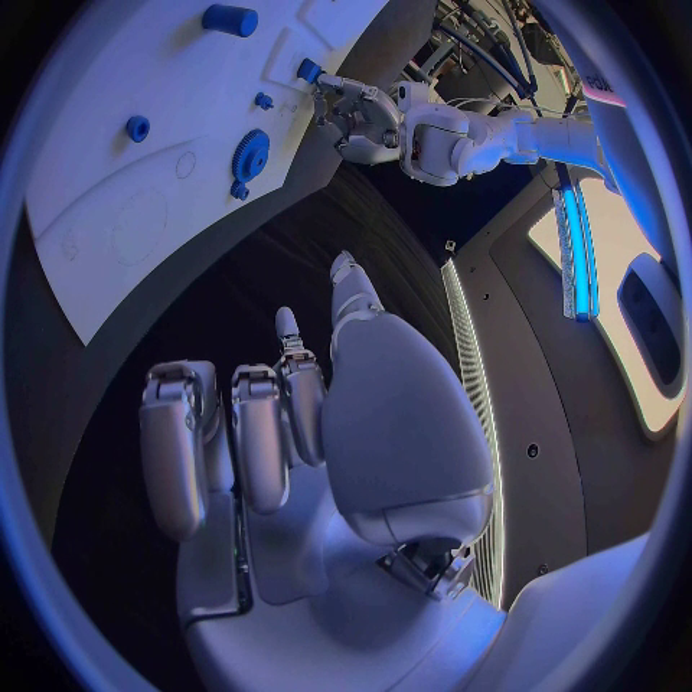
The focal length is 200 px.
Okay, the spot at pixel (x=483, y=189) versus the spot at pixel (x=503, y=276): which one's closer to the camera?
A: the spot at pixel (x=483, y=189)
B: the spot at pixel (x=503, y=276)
B
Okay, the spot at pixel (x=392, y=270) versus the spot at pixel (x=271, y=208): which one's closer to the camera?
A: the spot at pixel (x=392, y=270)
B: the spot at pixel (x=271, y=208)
B
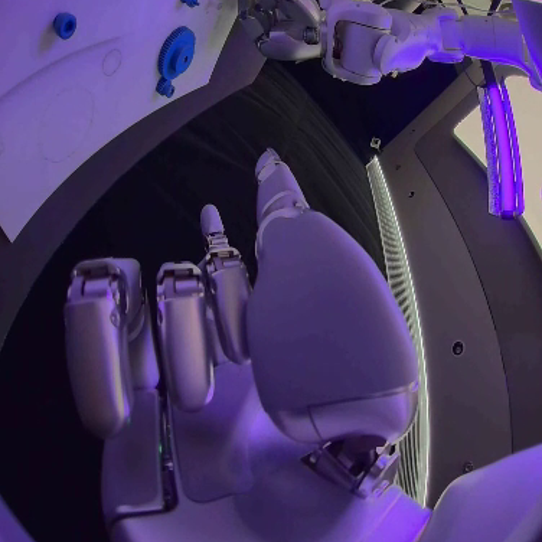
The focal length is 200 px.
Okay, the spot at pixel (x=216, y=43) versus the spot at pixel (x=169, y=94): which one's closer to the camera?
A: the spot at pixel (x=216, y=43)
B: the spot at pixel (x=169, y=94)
B
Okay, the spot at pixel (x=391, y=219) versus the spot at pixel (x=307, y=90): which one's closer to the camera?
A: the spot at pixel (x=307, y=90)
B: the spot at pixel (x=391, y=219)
B
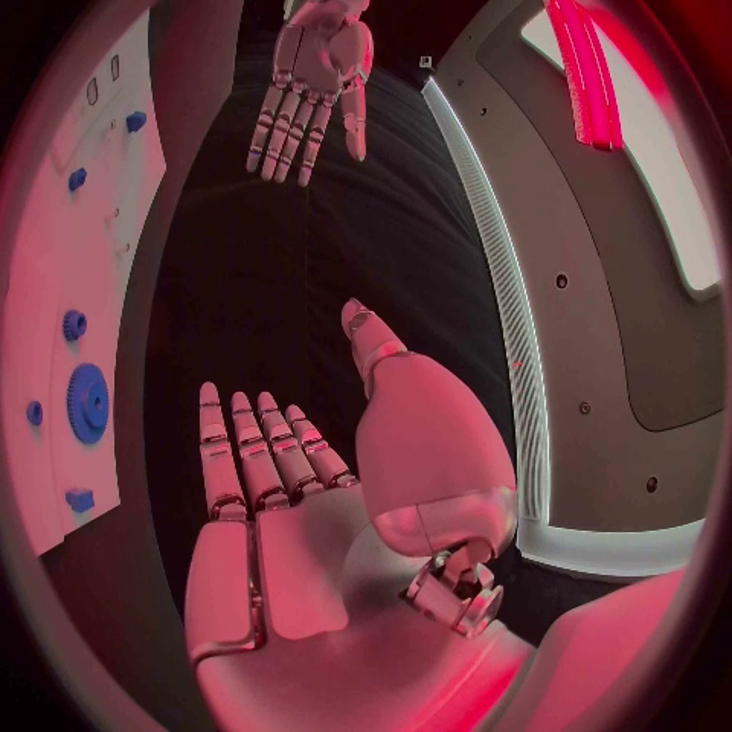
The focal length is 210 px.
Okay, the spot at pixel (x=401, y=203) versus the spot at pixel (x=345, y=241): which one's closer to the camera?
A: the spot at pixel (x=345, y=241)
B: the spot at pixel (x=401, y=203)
A
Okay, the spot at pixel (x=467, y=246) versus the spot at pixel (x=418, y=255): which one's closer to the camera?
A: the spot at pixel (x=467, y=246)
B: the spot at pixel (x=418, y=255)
B
